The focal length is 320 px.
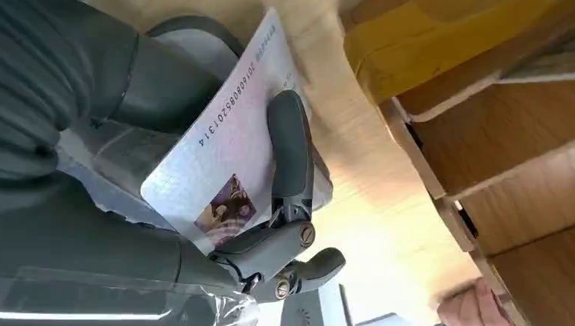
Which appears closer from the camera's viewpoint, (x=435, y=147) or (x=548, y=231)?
(x=435, y=147)

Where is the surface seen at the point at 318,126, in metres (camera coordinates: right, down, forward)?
(0.017, -0.020, 0.181)

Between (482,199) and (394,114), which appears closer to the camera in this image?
(394,114)

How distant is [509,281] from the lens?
154mm

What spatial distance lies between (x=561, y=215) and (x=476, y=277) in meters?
0.300

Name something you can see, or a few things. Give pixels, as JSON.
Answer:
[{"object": "white card", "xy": [226, 160]}]

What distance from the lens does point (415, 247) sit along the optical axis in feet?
1.040

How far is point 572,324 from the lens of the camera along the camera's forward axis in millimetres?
135

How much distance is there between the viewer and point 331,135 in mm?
188

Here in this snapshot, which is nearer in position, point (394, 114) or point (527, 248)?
point (394, 114)

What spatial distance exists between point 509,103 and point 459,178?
0.099 feet

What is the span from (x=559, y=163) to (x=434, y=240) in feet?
0.617

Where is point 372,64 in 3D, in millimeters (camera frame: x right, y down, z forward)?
(26, -31, 102)

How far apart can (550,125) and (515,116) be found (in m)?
0.010

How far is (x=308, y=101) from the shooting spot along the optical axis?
0.167 meters

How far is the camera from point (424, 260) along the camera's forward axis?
34.5 centimetres

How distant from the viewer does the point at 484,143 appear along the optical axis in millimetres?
101

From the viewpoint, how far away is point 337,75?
15.9 cm
